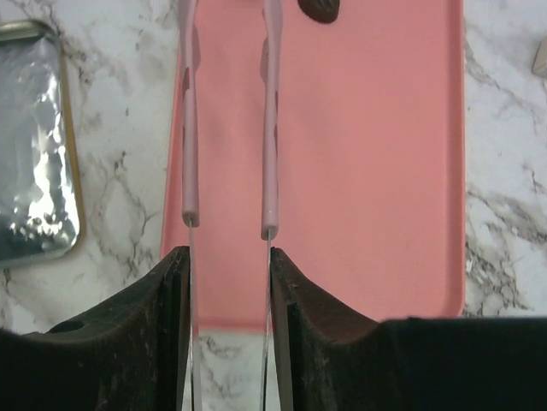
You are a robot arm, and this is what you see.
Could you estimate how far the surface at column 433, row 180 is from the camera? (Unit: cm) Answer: 29.6 centimetres
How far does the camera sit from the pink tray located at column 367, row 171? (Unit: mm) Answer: 292 millimetres
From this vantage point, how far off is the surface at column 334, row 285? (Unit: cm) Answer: 27.9 centimetres
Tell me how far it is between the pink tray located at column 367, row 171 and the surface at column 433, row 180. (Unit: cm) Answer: 5.2 centimetres
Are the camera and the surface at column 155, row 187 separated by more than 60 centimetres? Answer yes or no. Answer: no
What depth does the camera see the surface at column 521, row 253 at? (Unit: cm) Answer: 30.0 centimetres
